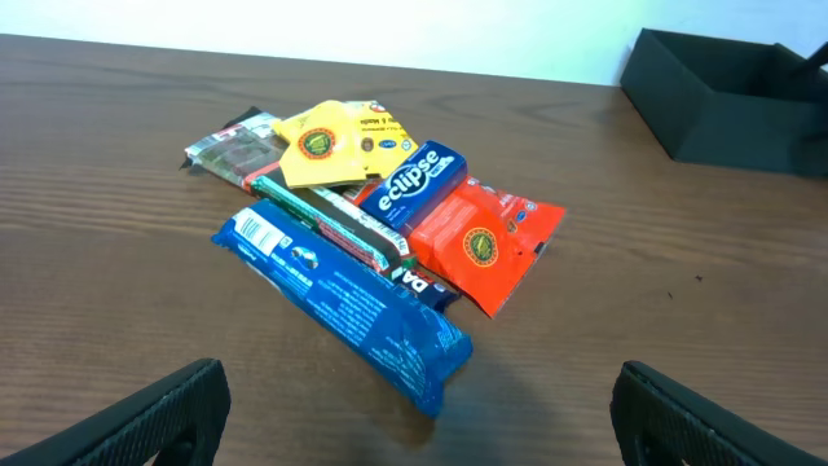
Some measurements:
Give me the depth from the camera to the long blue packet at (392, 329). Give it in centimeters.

~22.8 cm.

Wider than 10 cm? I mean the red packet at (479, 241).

No.

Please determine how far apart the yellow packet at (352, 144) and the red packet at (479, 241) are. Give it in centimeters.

~11.7 cm.

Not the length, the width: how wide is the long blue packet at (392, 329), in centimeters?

~4.1 cm.

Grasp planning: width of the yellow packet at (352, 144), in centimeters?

~9.0 cm.

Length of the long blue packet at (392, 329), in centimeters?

~16.5 cm.

